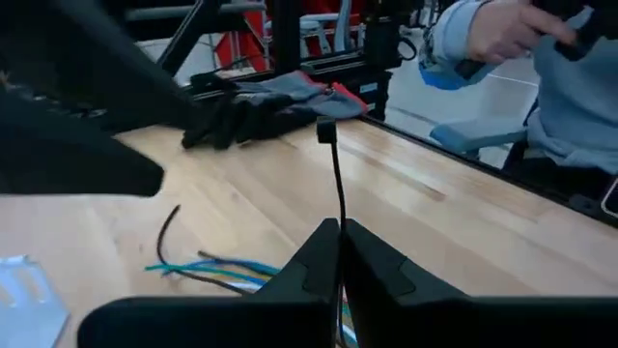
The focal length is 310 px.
Query: If I drew a straight line from point <105, 90> to point <221, 98>, how long would it be in inches?
Result: 11.4in
Query: Which one is more distant from the lens: point <441, 173> or point <105, 90>?
Result: Point <441, 173>
Query: Find the distance between point <406, 147> and the camera. I need it in inches.
Result: 13.5in
